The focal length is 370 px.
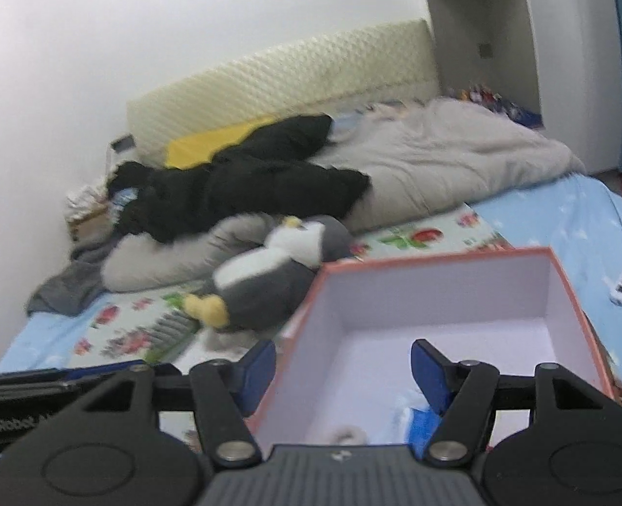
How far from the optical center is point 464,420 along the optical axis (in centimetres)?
6.7

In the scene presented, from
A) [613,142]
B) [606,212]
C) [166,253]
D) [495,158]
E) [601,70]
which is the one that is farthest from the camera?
[613,142]

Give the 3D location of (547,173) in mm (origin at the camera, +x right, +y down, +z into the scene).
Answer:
(590, -205, 754)

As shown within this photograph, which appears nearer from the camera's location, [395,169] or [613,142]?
[395,169]

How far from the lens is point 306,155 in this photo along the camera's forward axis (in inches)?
40.03

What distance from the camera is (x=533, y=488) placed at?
0.139 ft

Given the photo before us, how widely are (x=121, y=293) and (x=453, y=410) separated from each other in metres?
0.951

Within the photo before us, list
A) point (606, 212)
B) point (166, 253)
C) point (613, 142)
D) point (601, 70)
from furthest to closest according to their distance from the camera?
point (613, 142) → point (601, 70) → point (166, 253) → point (606, 212)

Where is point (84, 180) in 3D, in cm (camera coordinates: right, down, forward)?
(-141.6, -45.0, 189.7)

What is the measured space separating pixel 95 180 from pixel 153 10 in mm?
1091

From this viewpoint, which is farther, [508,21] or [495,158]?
[508,21]

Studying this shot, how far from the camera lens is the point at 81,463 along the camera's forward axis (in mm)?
50

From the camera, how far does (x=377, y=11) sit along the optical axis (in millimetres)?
1712

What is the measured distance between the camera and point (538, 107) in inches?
59.70

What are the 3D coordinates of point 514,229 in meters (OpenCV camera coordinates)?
(0.395, -0.048, 0.628)

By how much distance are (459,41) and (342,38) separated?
69.0 centimetres

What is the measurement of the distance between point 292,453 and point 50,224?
2.167 meters

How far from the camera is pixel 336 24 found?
1752 mm

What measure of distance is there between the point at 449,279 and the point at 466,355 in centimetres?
10.2

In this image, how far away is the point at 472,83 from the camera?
6.041 ft

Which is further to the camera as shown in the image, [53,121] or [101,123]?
[101,123]

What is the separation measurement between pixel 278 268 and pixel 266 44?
173.5cm

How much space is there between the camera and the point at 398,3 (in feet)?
5.523
